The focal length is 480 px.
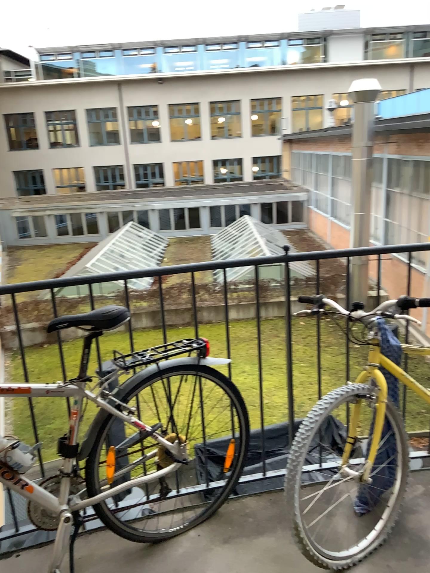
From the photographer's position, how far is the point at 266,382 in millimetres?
2010

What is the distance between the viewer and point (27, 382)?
1572mm

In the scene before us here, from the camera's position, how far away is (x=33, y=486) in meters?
1.60

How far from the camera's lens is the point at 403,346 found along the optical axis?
183 cm

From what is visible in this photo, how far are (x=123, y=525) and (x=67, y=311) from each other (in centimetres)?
86

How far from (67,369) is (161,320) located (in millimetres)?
397

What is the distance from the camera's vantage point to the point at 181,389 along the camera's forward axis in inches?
74.6

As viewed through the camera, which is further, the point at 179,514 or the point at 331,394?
the point at 179,514

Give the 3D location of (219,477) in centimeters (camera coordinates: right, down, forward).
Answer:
(2, 80, 193)

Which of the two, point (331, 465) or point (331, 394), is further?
point (331, 465)

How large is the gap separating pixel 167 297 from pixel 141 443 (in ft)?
1.85

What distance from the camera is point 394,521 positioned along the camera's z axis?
1840 mm

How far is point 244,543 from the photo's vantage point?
1.76 m

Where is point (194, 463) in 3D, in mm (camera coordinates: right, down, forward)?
(-78, 742, 1927)

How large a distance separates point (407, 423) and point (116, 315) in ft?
3.99

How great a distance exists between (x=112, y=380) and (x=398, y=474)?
1.18 m

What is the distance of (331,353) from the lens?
80.4 inches

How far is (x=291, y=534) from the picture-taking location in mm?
1639

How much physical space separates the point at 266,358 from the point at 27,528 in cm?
108

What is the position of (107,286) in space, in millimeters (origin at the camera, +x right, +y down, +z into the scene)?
(-397, 24, 1775)
